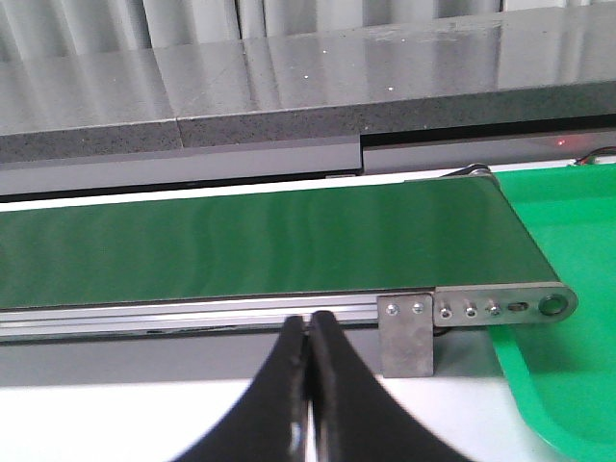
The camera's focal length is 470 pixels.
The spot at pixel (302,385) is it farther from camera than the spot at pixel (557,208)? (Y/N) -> N
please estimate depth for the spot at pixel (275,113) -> 0.564 m
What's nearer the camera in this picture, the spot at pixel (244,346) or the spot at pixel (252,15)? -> the spot at pixel (244,346)
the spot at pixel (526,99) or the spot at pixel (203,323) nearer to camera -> the spot at pixel (203,323)
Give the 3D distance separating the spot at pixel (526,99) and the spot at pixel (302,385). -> 0.544 m
